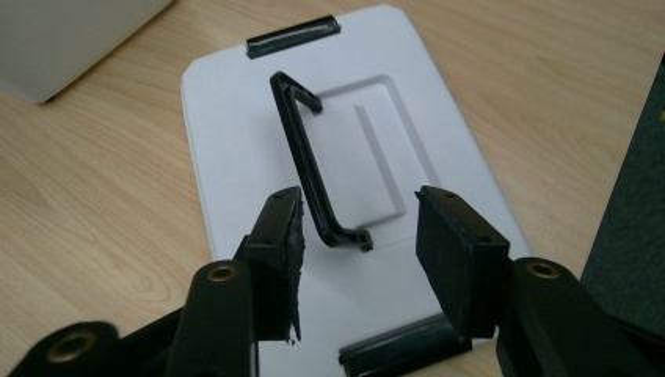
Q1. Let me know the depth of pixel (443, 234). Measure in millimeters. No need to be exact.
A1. 85 mm

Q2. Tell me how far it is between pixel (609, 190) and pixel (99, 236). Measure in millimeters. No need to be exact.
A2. 346 mm

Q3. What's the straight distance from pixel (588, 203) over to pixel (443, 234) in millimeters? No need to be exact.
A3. 197 mm

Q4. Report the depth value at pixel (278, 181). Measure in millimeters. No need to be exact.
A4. 226 mm

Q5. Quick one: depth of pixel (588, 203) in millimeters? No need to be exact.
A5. 222 mm

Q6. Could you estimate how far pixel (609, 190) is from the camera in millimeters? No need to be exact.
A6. 224 mm

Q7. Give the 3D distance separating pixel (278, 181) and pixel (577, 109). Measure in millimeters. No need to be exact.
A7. 220 mm

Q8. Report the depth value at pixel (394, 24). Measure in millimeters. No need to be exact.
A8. 256 mm

